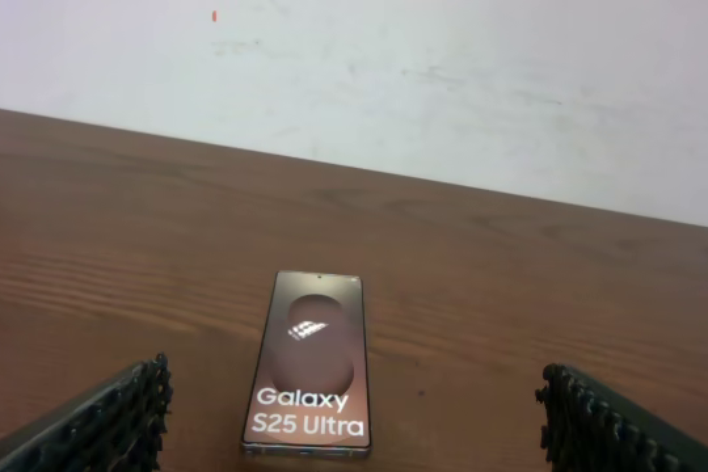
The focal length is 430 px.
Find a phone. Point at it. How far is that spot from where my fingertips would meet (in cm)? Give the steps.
Where the fingertips would meet: pixel (362, 387), depth ≈ 9.5 cm
Phone: pixel (308, 395), depth ≈ 27.1 cm
Ahead = object depth - fingertip depth = 27.1 - 9.5 = 17.6 cm
Right of the fingertips ≈ -3.6 cm
Down from the fingertips ≈ 6.7 cm
Distance = sqrt(ahead^2 + right^2 + down^2) = sqrt(17.6^2 + (-3.6)^2 + 6.7^2) = 19.2 cm
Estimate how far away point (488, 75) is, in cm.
54.8
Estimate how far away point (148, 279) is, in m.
0.35
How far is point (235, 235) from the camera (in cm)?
42.1
